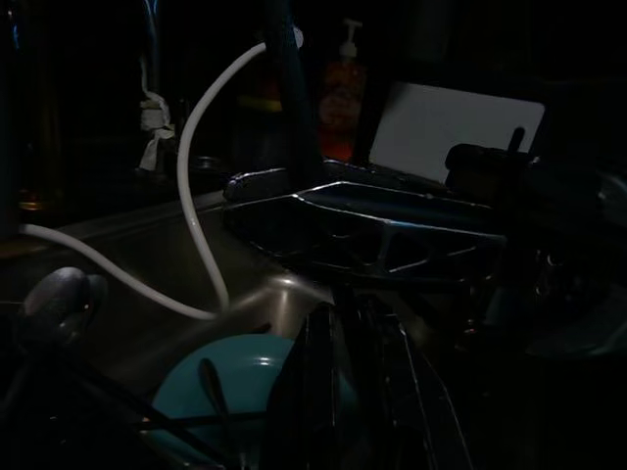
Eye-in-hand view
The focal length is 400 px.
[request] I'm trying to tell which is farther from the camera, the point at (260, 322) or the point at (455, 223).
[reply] The point at (260, 322) lies farther out.
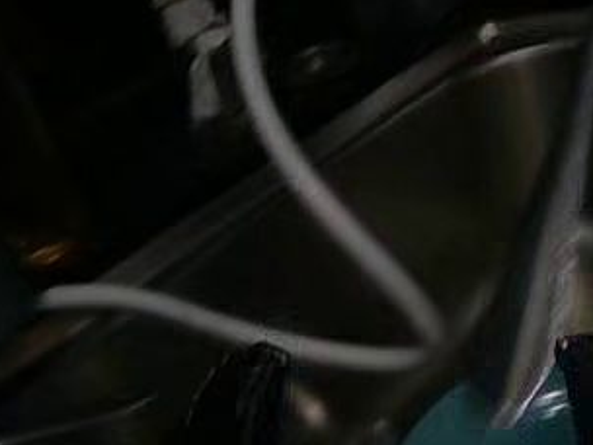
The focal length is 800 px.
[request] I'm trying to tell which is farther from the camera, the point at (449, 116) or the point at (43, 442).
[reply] The point at (449, 116) lies farther out.
